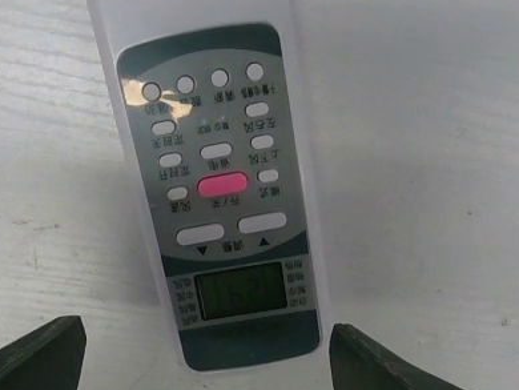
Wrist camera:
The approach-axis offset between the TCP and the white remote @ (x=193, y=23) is 2.7 inches.
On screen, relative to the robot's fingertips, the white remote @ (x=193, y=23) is higher.
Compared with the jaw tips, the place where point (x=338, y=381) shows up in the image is lower.
